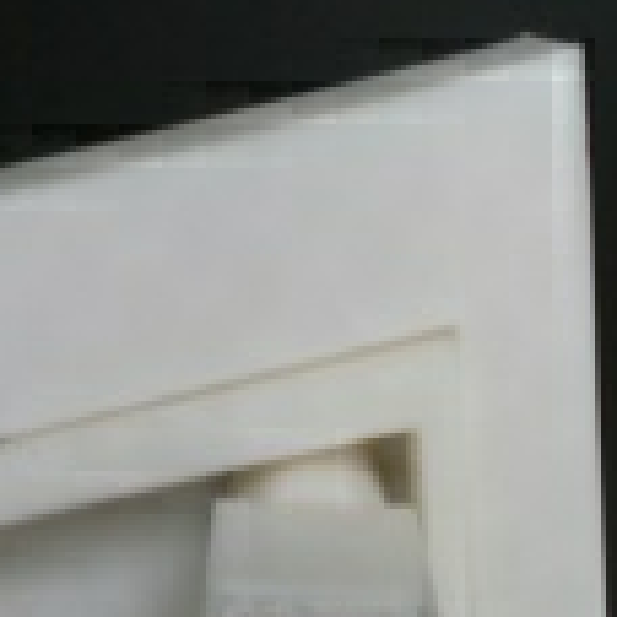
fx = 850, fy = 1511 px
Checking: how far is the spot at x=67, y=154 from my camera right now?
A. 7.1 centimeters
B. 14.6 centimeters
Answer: B
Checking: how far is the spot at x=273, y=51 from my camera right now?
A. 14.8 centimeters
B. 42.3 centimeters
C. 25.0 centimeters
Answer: A
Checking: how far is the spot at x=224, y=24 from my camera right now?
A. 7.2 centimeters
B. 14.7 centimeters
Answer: B
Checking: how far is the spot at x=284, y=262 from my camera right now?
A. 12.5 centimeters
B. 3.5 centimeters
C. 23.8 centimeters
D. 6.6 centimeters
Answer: A
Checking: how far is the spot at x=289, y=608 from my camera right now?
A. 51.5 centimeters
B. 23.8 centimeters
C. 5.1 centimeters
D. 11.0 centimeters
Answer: D
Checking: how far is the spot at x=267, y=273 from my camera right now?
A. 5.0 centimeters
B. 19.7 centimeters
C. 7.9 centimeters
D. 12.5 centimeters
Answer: D
